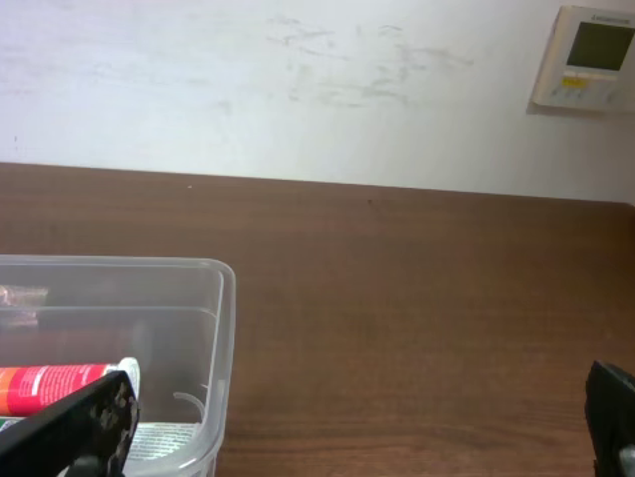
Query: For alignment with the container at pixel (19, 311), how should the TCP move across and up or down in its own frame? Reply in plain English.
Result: In the end effector's frame, pointing the fingers straight at the container at pixel (19, 311) calls for a shift of 201 mm left and 81 mm down.
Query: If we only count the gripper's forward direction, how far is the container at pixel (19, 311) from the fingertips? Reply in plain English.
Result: To be level with the container at pixel (19, 311), the gripper must still advance 148 mm.
